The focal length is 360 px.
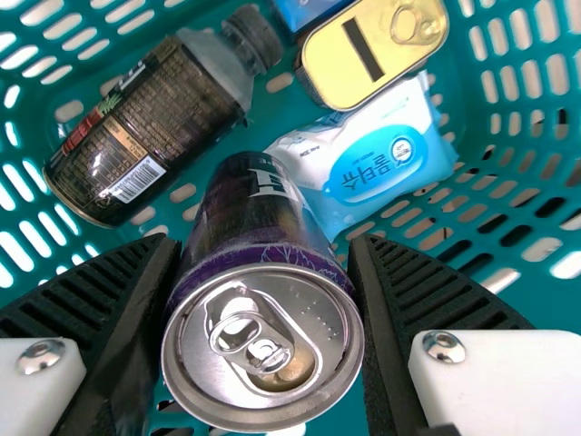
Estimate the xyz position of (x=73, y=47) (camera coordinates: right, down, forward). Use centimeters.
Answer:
(-13.0, -9.8, 20.9)

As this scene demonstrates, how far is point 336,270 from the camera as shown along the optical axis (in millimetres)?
96

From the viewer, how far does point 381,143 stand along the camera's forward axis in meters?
0.247

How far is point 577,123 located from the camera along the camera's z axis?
8.82 inches

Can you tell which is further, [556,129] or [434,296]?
[556,129]

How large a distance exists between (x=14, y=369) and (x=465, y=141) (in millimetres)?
331

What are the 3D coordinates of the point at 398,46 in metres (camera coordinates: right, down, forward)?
(0.072, -0.111, 0.236)

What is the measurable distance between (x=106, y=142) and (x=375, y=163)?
0.563 ft

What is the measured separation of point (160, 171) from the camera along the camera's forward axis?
213 millimetres

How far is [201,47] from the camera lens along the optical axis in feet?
0.665

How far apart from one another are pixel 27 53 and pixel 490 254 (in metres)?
0.282

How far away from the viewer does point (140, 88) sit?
199 millimetres

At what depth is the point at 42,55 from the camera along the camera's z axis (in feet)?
0.660

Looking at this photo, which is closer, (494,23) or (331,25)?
(331,25)

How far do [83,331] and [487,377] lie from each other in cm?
8.1

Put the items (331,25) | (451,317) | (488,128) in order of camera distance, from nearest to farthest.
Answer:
(451,317), (331,25), (488,128)

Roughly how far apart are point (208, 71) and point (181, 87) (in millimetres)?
18

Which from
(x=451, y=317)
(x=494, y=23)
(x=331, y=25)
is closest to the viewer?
(x=451, y=317)

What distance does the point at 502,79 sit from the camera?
26.3cm

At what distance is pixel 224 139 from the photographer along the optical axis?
10.94 inches

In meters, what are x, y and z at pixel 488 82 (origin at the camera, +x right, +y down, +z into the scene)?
(0.155, -0.102, 0.274)

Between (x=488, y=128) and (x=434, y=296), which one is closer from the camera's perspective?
(x=434, y=296)

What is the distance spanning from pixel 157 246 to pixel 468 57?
0.282m
